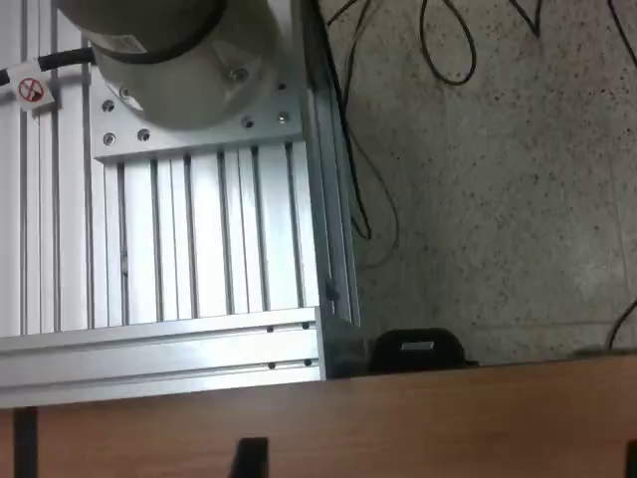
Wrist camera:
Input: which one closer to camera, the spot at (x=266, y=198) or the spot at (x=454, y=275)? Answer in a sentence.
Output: The spot at (x=266, y=198) is the nearer one.
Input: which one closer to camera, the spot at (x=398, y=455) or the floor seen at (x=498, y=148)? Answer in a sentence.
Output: The spot at (x=398, y=455) is the nearer one.
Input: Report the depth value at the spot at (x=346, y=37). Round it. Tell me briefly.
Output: Close to 1.3 meters.
